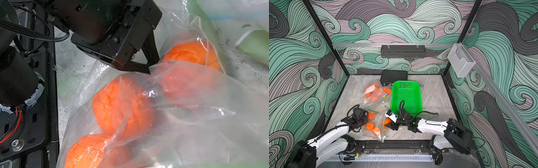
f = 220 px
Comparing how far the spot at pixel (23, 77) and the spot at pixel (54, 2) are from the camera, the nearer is the spot at pixel (54, 2).
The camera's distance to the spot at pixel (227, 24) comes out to 24.0 cm.
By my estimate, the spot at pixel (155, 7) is 22.7 cm from the camera.
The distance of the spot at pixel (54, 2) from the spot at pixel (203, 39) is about 14.8 cm.
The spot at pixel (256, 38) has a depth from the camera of 22.7 cm.
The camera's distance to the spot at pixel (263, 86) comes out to 25.2 cm.
